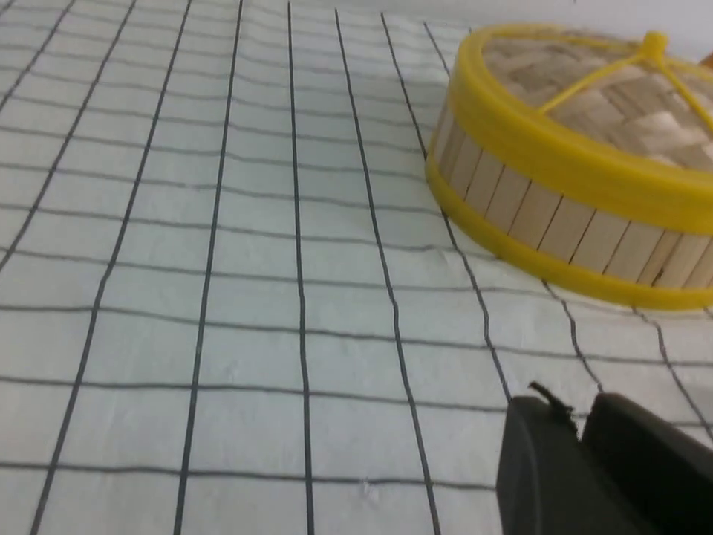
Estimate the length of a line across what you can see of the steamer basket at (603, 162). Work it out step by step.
Physical size ≈ 16.8 cm
Edges: (572, 290), (652, 33)
Apparent size = √((652 - 572)² + (290 - 33)²) = 269 px
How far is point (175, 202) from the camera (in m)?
0.38
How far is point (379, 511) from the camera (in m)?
0.25
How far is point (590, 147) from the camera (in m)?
0.35
